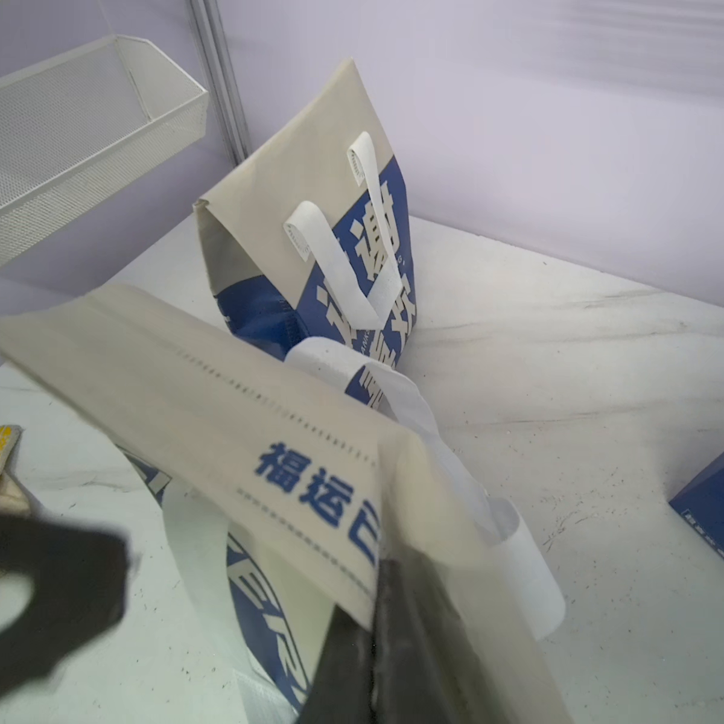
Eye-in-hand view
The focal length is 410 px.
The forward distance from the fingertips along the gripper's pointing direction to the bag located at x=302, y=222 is 8.3 in.
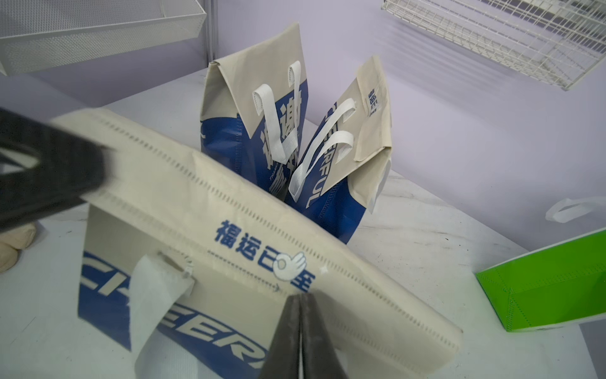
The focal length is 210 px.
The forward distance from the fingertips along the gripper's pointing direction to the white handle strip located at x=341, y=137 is 6.5 in.
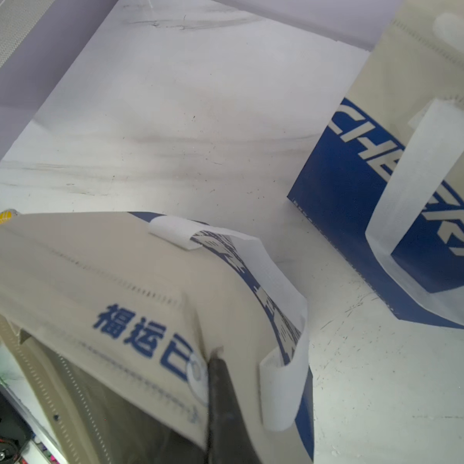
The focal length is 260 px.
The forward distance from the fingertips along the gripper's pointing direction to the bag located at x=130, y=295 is 0.3 in.
